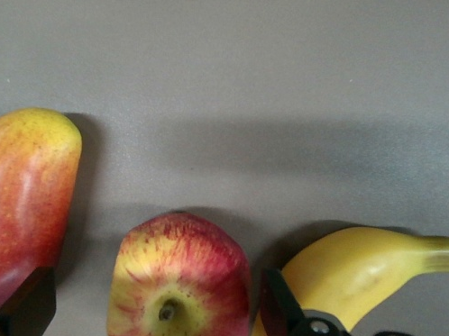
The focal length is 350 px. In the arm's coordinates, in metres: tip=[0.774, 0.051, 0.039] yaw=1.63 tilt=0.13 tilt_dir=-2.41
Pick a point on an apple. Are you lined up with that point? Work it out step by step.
Apple: at (178, 313)
Going straight down, the gripper lands at: (157, 287)
Error right in the picture ≈ 0.011 m
Error up in the picture ≈ -0.006 m
Picture right, in the arm's axes = (cos(yaw), sin(yaw)) = (cos(1.63), sin(1.63)) = (-0.059, 0.998)
Picture up, in the arm's axes = (-sin(yaw), cos(yaw)) = (-0.998, -0.059)
Move = error right × picture right + error up × picture up = 0.011 × (-0.059, 0.998) + (-0.006) × (-0.998, -0.059) = (0.005, 0.011) m
Goal = tip + move = (0.774, 0.051) + (0.005, 0.011) = (0.779, 0.062) m
Distance to move = √(0.005² + 0.011²) = 0.012 m
Lined up (within 0.02 m)? 0.012 < 0.02, so yes
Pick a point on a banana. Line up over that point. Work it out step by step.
Banana: at (353, 267)
Going straight down, the gripper lands at: (157, 287)
Error right in the picture ≈ 0.093 m
Error up in the picture ≈ 0.007 m
Picture right, in the arm's axes = (cos(yaw), sin(yaw)) = (cos(1.63), sin(1.63)) = (-0.059, 0.998)
Picture up, in the arm's axes = (-sin(yaw), cos(yaw)) = (-0.998, -0.059)
Move = error right × picture right + error up × picture up = 0.093 × (-0.059, 0.998) + 0.007 × (-0.998, -0.059) = (-0.012, 0.092) m
Goal = tip + move = (0.774, 0.051) + (-0.012, 0.092) = (0.762, 0.143) m
Distance to move = √((-0.012)² + 0.092²) = 0.093 m
Lined up already (within 0.02 m)? 0.093 ≥ 0.02, so no
